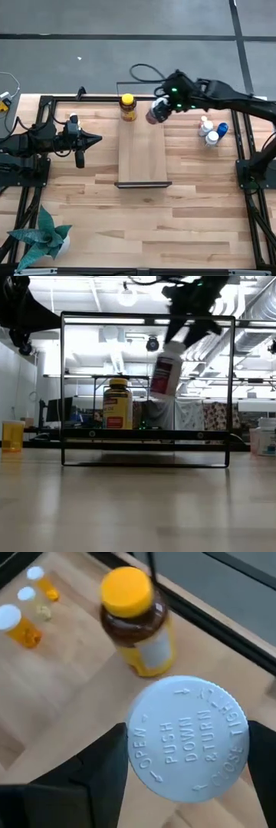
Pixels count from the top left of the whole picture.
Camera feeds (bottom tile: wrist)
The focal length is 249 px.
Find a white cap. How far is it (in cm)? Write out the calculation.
Position in the image: (188, 737)
Edge pixels: (184, 675), (193, 802)
Apparent size = √((193 − 184)² + (802 − 675)²) = 127 px
Physical size ≈ 4.9 cm
Distance = focal length × physical size / apparent size = 249 × 4.9 / 127 = 9.6 cm
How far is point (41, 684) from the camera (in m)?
0.403
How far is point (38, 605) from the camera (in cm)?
41.7
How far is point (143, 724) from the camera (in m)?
0.099
